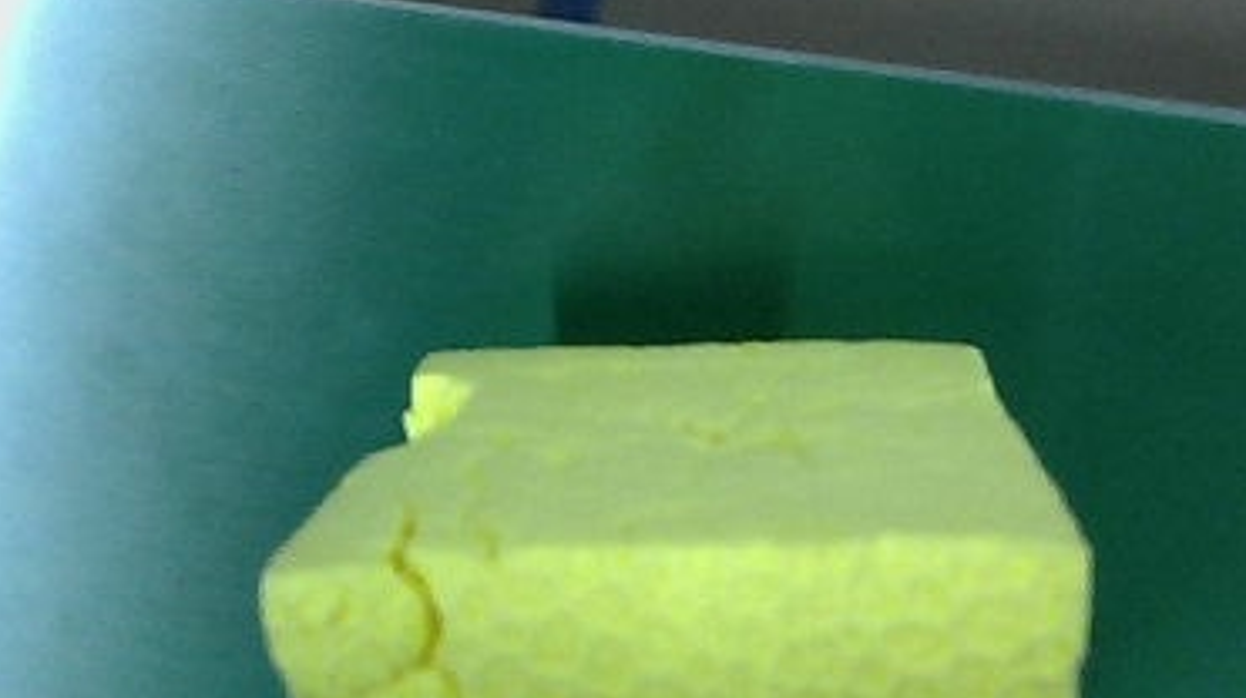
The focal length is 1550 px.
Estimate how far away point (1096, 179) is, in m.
0.18
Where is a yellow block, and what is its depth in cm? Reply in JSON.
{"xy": [686, 642], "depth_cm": 12.0}
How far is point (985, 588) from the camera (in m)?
0.12
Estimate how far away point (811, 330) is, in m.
0.18
